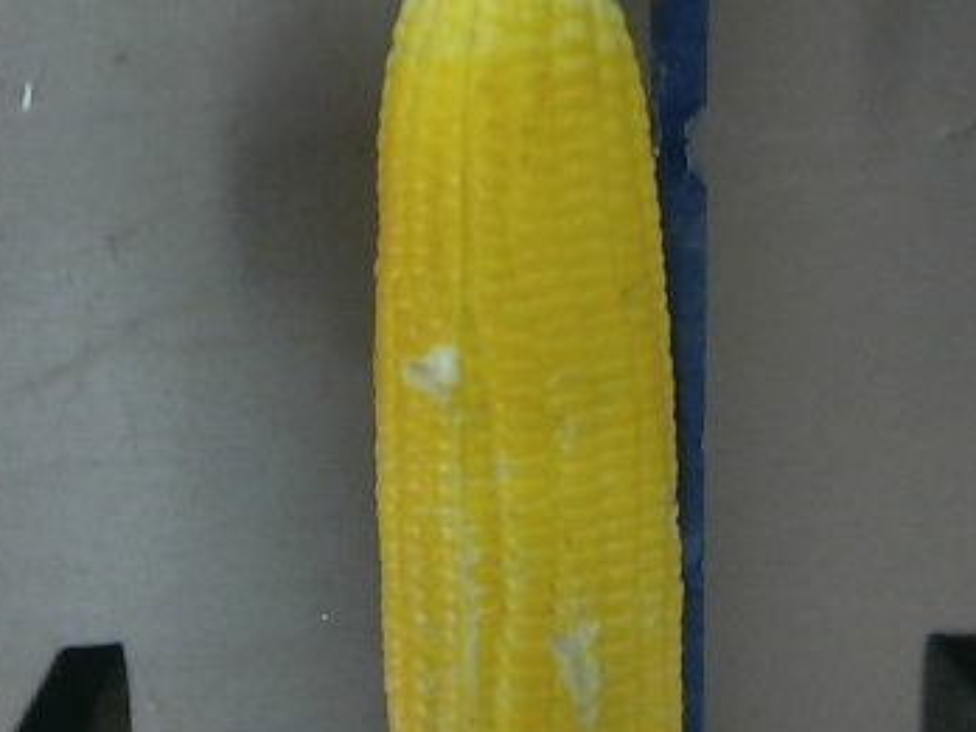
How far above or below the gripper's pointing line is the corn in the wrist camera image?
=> Just 3.8 cm up.
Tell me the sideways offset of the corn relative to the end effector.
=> For the corn: 0.3 cm right.
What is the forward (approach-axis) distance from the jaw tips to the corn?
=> I'd say 3.2 cm.
